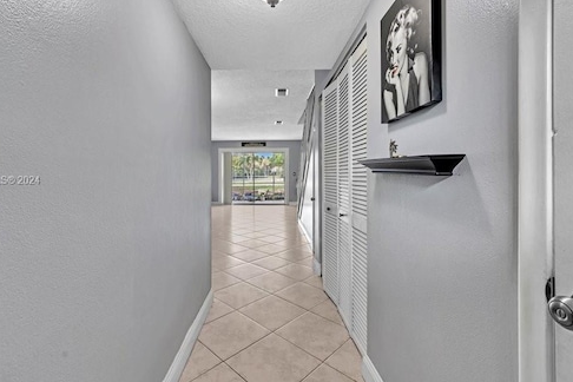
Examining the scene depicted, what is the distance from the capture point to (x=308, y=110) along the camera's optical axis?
4.60 metres

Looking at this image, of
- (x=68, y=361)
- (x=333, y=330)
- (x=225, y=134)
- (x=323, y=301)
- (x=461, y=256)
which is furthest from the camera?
(x=225, y=134)

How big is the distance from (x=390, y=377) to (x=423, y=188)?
95 cm

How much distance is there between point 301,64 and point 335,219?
142 cm

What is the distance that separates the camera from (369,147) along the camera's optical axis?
1643 mm

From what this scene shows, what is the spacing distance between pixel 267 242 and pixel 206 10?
3836 millimetres

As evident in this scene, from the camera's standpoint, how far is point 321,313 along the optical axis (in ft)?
8.01

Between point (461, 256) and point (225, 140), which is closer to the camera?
point (461, 256)

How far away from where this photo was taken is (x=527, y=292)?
0.66 meters

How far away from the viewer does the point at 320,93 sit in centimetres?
306

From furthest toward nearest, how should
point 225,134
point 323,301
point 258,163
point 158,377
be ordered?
point 258,163
point 225,134
point 323,301
point 158,377

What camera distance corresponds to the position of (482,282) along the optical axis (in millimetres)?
819

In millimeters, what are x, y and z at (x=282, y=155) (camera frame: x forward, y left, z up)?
(10342, 206, 1377)

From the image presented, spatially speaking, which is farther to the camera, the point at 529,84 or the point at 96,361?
the point at 96,361

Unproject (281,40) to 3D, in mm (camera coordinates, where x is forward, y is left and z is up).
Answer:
(1966, 47, 1094)

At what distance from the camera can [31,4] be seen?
1.83ft

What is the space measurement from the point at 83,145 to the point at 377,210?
1.34 metres

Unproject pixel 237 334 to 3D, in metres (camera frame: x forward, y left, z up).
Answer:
(2.07, 0.37, -1.05)

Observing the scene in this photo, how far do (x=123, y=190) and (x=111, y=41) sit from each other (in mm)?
514

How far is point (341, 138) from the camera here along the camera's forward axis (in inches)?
89.6

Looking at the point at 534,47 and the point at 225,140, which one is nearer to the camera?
the point at 534,47

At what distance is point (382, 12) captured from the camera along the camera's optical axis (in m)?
1.36

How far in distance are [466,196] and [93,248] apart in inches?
45.0
